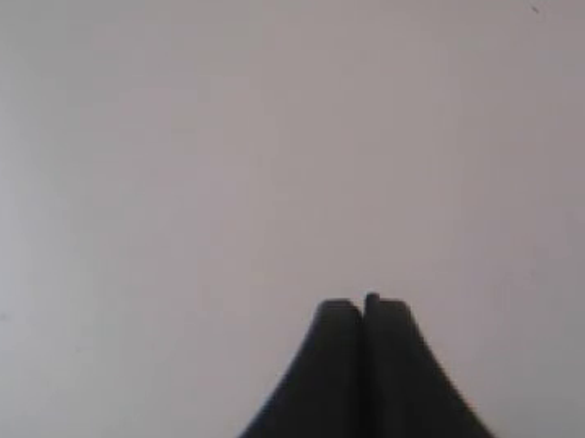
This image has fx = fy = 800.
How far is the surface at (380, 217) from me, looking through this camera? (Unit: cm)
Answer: About 30.7 cm.
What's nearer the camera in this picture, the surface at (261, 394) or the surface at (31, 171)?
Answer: The surface at (261, 394).
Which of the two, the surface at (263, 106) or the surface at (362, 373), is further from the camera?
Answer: The surface at (263, 106).
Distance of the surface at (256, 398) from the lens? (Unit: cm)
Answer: About 25.8 cm.
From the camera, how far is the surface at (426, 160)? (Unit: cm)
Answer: About 32.7 cm.
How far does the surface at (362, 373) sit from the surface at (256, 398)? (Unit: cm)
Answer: About 16.9 cm.
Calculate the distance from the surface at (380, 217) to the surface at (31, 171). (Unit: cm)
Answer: About 14.6 cm.
